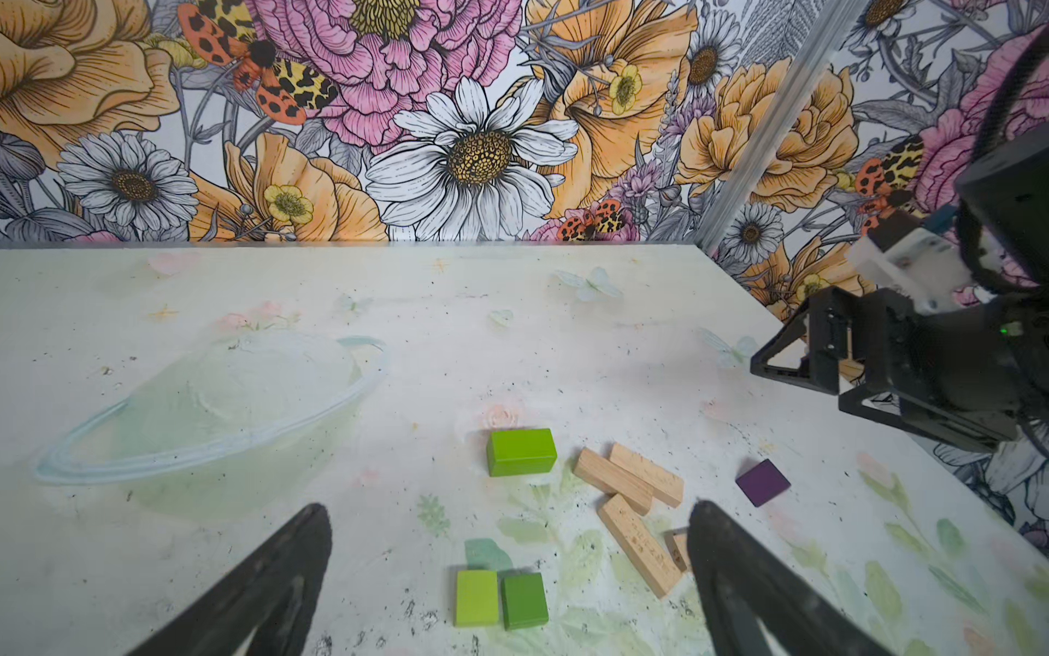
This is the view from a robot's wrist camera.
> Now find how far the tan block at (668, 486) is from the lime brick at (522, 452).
The real-world distance between the lime brick at (522, 452) and the tan block at (668, 486) is approximately 15.4cm.
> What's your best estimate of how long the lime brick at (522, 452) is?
The physical length of the lime brick at (522, 452) comes to roughly 6.5cm.
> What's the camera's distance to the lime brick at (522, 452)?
From the viewpoint of this photo, the lime brick at (522, 452) is 34.0cm away.
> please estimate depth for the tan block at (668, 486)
Looking through the camera, the tan block at (668, 486) is about 36.6cm away.
